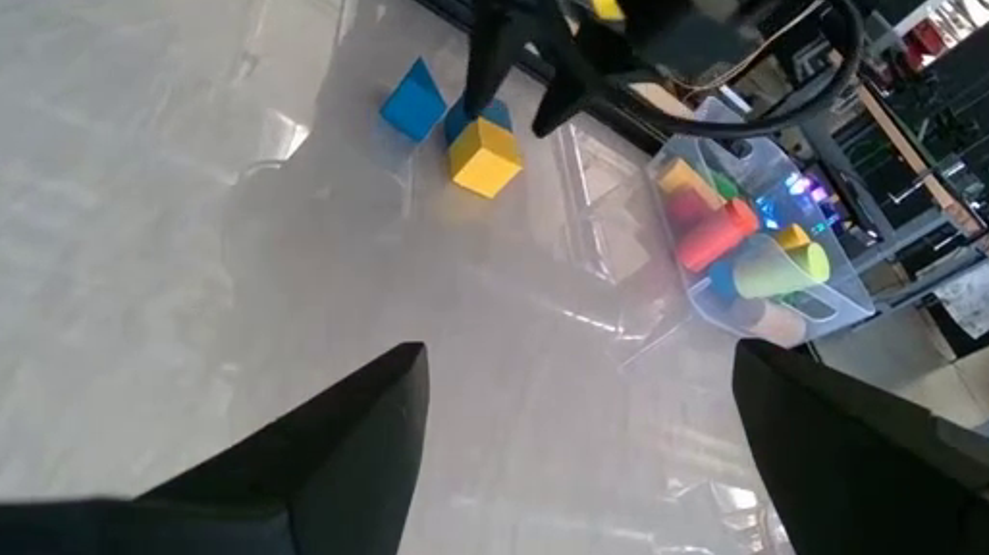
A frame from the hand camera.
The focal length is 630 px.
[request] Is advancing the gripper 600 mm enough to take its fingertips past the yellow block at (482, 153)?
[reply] Yes.
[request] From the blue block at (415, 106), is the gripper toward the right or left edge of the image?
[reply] right
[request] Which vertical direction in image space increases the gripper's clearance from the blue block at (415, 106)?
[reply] down
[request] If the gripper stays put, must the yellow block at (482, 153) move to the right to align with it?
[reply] Yes.
